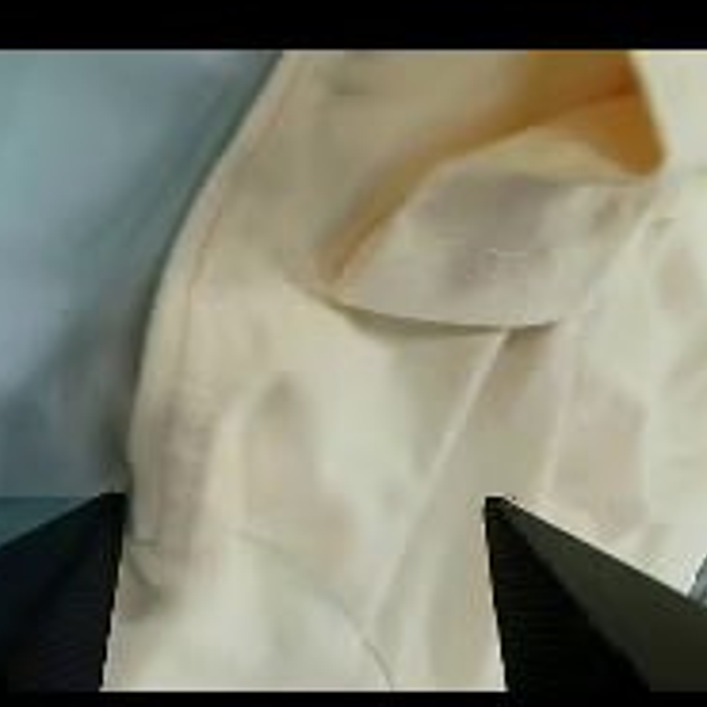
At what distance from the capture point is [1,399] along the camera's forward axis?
0.479 feet

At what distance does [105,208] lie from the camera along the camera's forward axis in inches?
5.73

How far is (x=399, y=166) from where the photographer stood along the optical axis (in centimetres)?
20.1

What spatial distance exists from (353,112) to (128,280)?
60mm

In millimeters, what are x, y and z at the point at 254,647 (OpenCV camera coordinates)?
(-26, 76, 233)

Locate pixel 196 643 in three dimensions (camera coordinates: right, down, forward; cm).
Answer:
(-3.7, 6.9, 21.3)

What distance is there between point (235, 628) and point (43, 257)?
11.8 centimetres

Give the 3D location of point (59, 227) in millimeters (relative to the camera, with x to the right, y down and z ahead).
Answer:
(-45, -20, 141)

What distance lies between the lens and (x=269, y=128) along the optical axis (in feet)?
0.555

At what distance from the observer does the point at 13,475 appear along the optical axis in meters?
0.154

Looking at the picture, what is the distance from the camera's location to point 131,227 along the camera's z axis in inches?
5.95

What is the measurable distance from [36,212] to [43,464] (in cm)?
4.6

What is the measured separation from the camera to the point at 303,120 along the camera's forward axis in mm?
178

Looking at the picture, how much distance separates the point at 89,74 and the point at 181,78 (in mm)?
16

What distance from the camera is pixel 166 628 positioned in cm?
20.4

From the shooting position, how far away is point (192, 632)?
0.691 feet

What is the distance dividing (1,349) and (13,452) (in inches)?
0.79

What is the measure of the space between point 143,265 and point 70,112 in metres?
0.031
